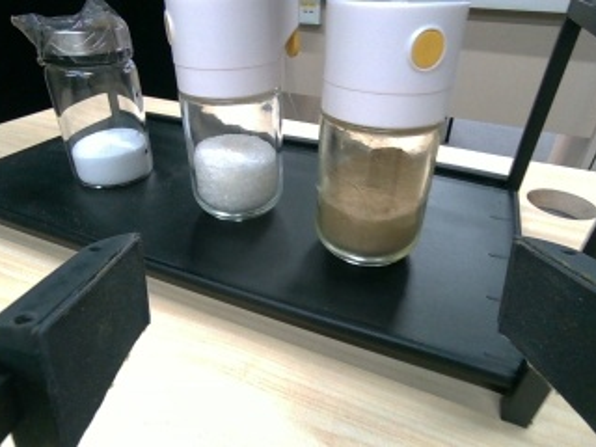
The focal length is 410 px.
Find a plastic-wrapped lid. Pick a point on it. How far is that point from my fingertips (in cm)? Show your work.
Where the fingertips would meet: pixel (316, 247), depth ≈ 11.2 cm
Plastic-wrapped lid: pixel (86, 41), depth ≈ 24.5 cm
Ahead = object depth - fingertip depth = 24.5 - 11.2 = 13.3 cm
Right of the fingertips ≈ -12.9 cm
Down from the fingertips ≈ -11.7 cm
Distance = √(ahead² + right² + down²) = √(13.3² + (-12.9)² + (-11.7)²) = 21.9 cm
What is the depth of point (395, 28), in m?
0.155
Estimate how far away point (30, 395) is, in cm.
6.0
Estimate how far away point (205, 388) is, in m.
0.172
